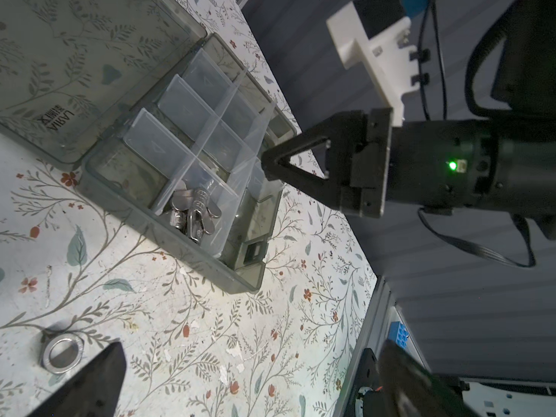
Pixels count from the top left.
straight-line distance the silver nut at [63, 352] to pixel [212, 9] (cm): 55.3
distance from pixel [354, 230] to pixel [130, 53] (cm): 56.7
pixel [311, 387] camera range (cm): 35.3
